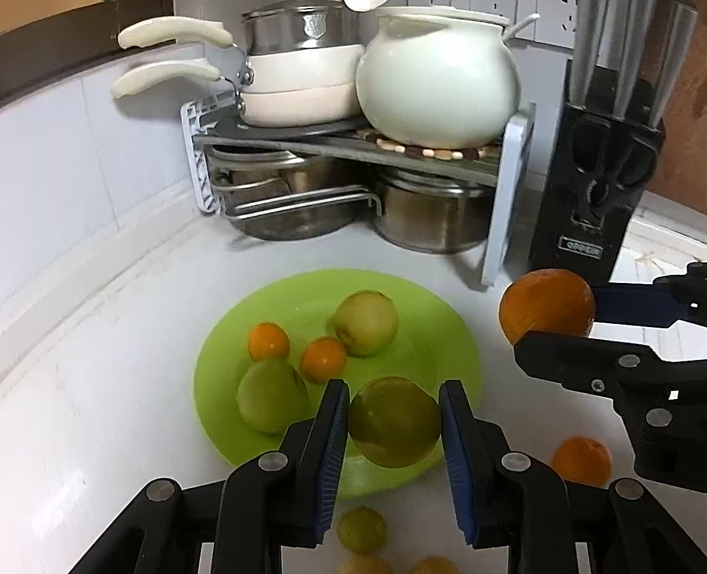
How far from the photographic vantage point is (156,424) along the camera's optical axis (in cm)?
25.9

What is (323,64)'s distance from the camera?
1.158 feet

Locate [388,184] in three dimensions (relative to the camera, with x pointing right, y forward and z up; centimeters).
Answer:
(3.5, 39.1, 10.8)

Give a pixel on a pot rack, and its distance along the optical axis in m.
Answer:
(348, 145), 0.348 m

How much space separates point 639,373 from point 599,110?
233 millimetres

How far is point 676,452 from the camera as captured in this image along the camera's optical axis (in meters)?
0.06

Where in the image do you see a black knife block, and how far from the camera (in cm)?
(596,170), 24.7 cm

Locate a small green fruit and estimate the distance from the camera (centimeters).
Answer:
(360,530), 17.9 centimeters

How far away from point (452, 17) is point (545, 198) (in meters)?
0.18

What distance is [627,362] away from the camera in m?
0.09

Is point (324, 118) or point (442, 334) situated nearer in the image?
point (442, 334)

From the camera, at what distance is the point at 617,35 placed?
6.77 inches

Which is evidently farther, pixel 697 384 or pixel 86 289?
pixel 86 289

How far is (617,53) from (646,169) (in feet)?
0.30

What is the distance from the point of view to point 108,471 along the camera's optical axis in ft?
0.73

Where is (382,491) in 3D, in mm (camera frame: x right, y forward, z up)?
(16, 217, -129)

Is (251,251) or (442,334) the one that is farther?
(251,251)

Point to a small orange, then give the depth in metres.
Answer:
(581, 458), 0.186 metres

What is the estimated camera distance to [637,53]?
168mm

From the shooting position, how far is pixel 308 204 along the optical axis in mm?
382

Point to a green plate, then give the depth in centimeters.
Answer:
(447, 331), 30.3 centimeters

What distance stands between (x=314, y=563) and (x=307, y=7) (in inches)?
18.97
